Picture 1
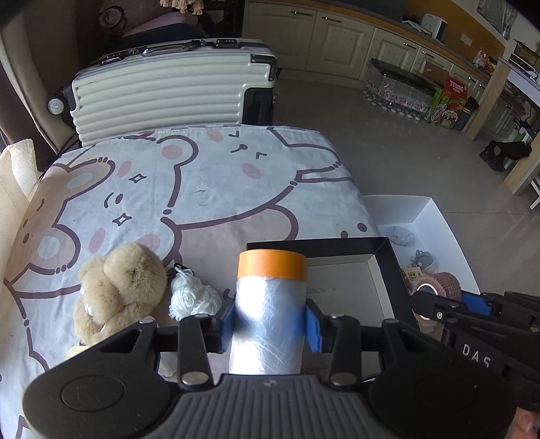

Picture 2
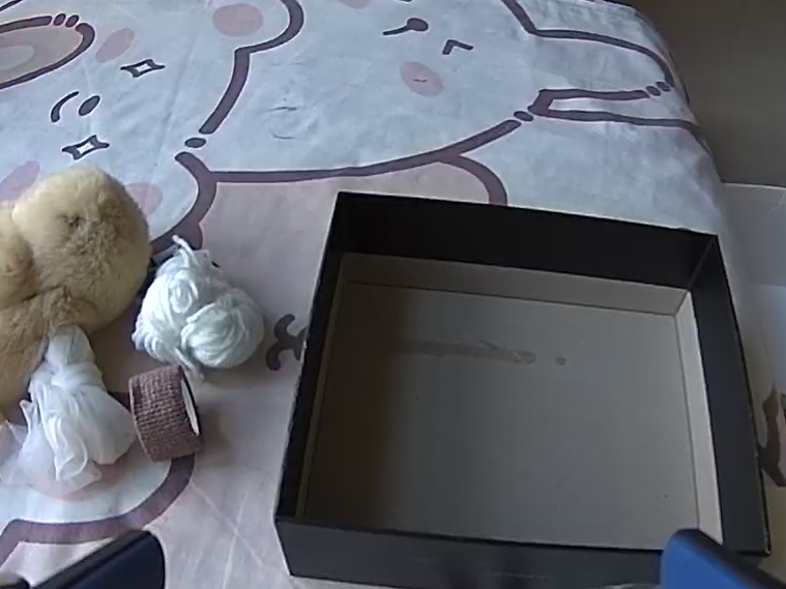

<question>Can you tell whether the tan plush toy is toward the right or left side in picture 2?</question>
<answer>Left.</answer>
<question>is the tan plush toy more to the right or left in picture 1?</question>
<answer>Left.</answer>
